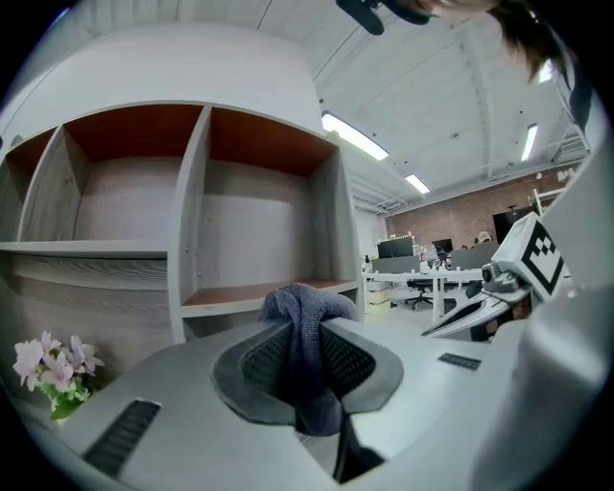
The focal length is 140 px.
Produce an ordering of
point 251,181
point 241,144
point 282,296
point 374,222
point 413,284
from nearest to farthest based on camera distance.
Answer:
point 282,296 < point 241,144 < point 251,181 < point 413,284 < point 374,222

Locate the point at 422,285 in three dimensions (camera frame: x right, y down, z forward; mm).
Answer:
(2218, 721, 2211)

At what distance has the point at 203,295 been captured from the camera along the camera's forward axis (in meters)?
0.162

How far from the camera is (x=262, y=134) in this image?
0.712 feet

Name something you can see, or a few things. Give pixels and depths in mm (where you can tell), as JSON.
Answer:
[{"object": "cloth", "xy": [305, 321], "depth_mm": 92}, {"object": "shelf", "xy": [245, 291]}]

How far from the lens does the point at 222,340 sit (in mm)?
63

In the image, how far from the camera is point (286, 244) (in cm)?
31.7

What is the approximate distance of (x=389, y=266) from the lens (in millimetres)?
2090

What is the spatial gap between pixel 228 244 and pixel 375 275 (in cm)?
246.5

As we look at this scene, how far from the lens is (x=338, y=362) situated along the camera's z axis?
0.073 meters

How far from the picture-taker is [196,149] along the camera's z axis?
0.130 meters

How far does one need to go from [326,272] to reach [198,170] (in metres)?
0.293

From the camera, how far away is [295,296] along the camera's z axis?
0.102 metres

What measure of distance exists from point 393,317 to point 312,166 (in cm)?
269.7

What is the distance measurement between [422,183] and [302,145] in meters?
3.712

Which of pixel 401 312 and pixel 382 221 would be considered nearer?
pixel 401 312

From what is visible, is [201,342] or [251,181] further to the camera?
[251,181]

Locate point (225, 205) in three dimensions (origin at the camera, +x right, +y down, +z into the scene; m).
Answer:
(-0.154, -0.082, 0.261)
